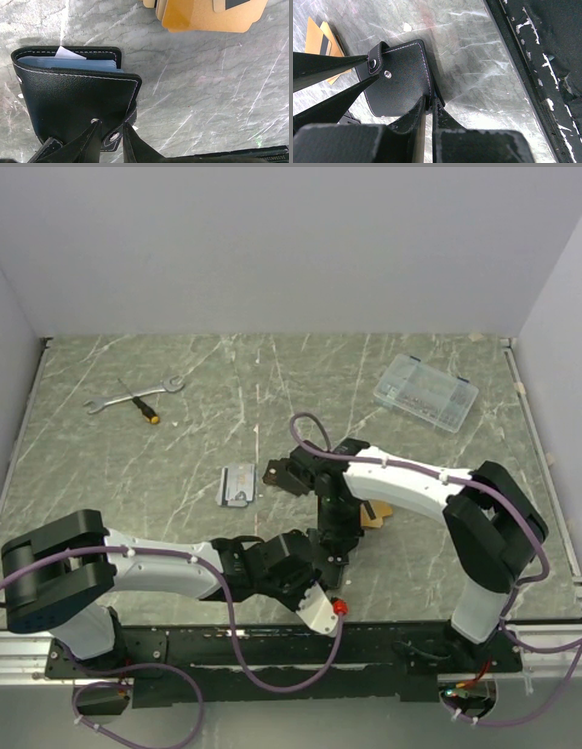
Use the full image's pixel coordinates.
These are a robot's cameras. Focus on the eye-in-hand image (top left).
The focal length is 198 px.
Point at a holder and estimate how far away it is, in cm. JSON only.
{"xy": [72, 96], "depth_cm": 13.8}
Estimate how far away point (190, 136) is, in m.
0.220
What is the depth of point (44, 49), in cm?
12.6
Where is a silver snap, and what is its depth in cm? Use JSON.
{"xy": [113, 137], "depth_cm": 17.9}
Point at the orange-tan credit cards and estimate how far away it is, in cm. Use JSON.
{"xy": [210, 8], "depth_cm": 10.6}
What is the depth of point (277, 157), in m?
0.267
